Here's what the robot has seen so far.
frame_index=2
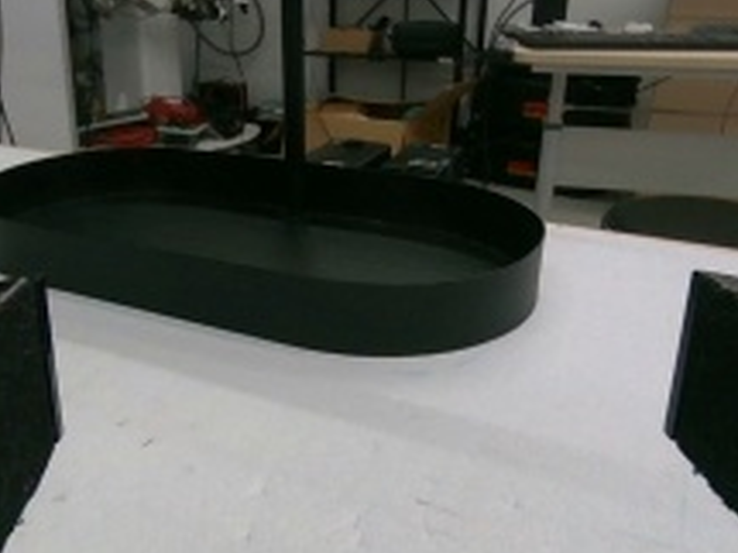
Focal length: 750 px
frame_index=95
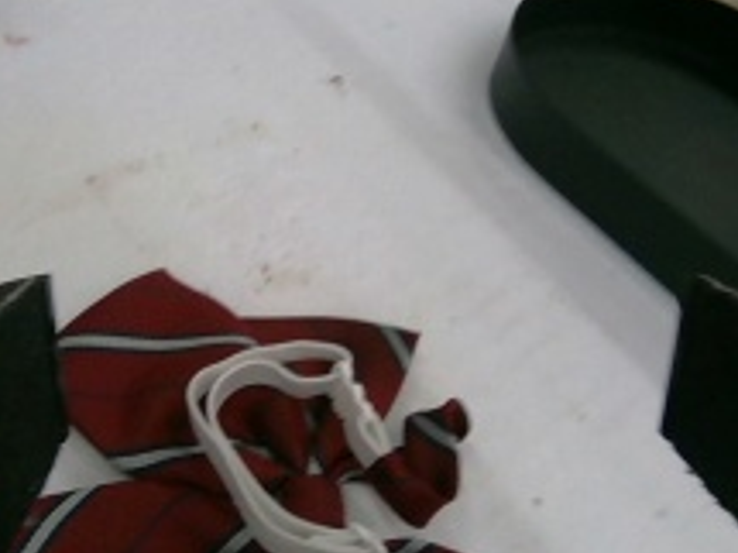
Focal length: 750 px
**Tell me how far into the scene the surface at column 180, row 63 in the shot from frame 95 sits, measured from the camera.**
12 inches

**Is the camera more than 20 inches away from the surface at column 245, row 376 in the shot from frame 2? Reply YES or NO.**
NO

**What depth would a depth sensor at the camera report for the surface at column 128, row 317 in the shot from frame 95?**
8 inches

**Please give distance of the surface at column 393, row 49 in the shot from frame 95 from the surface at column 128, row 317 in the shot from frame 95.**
8 inches

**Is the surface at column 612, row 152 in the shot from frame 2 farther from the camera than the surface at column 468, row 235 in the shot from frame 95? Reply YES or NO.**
YES

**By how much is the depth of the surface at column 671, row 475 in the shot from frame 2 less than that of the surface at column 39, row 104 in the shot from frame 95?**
2 inches

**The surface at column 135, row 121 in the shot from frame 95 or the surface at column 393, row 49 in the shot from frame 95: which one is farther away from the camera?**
the surface at column 393, row 49 in the shot from frame 95

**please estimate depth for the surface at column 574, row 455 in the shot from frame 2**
9 inches

